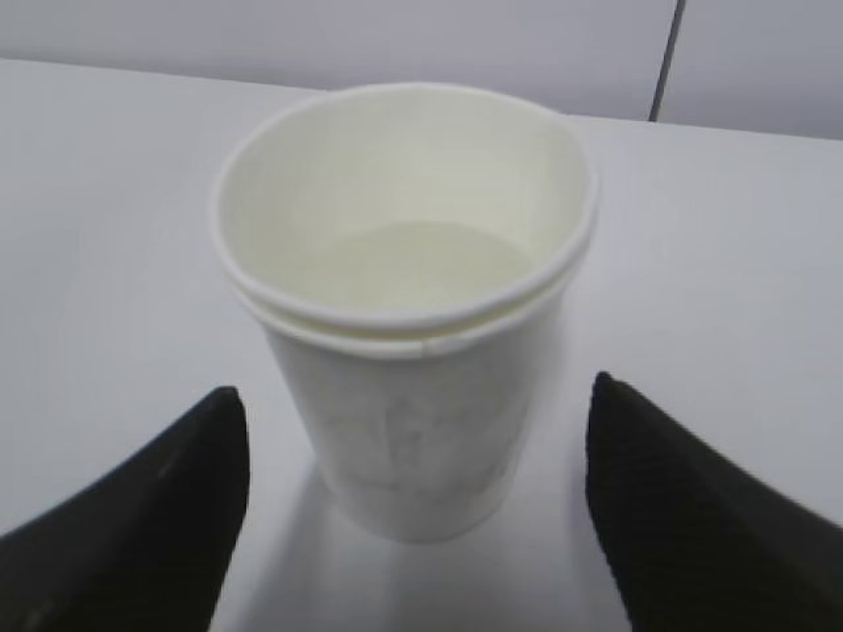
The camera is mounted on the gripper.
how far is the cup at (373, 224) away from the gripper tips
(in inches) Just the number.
2.3
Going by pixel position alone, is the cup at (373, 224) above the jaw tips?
yes
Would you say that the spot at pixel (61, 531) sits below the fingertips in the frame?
yes
